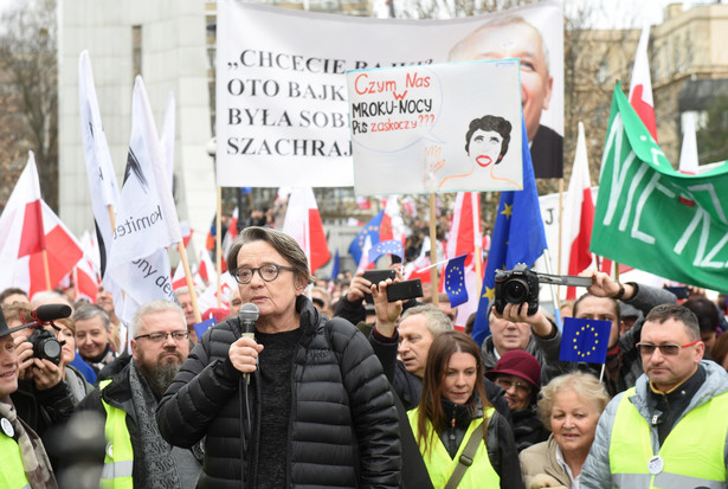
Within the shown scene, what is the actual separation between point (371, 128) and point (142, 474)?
345 centimetres

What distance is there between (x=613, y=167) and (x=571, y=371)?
191 cm

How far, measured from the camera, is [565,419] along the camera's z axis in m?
5.51

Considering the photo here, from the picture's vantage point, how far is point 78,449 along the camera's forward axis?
5086 millimetres

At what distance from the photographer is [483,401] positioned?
5379 millimetres

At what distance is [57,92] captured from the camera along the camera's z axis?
47.5 metres

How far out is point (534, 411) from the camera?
242 inches

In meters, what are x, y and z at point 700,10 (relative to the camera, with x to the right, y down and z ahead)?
(16.80, -11.71, 57.34)

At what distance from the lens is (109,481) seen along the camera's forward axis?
5.05 metres

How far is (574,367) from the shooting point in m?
6.25

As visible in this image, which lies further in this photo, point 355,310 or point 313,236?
point 313,236

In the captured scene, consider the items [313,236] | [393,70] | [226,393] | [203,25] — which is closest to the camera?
[226,393]

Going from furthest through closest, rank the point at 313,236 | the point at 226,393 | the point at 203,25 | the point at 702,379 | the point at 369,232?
the point at 203,25 → the point at 369,232 → the point at 313,236 → the point at 702,379 → the point at 226,393

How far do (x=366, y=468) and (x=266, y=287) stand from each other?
748 mm

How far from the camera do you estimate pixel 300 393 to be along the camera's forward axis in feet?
13.4

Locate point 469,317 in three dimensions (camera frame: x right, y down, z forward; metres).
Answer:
(0.79, 0.55, 8.57)

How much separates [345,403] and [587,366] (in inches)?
99.0

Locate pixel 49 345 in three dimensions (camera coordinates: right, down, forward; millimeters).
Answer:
(-1337, 427, 4871)

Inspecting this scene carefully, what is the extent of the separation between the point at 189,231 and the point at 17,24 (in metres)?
29.8

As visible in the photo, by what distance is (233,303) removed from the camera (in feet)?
29.2

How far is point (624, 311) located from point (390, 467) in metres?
3.41

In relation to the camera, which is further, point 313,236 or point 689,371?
point 313,236

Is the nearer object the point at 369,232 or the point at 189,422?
the point at 189,422
